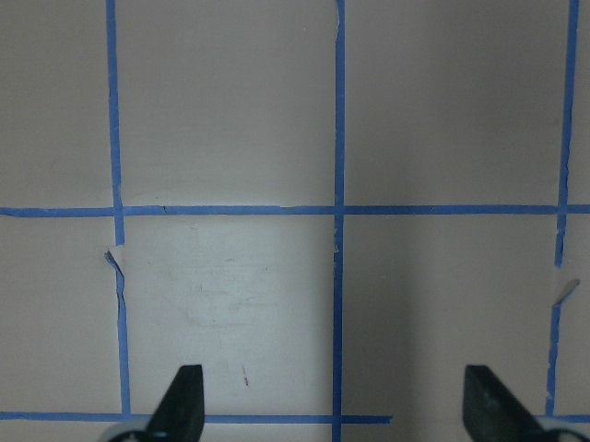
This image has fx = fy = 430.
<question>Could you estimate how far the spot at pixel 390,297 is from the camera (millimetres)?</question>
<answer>472 mm</answer>
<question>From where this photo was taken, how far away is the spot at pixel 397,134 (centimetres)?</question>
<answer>45.5 cm</answer>
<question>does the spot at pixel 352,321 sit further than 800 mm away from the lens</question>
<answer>No</answer>
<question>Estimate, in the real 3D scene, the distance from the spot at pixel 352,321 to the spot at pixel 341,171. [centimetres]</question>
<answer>16.7 cm</answer>
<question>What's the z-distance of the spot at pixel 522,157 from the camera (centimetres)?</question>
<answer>45.6 cm</answer>
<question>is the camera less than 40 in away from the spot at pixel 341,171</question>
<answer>Yes</answer>
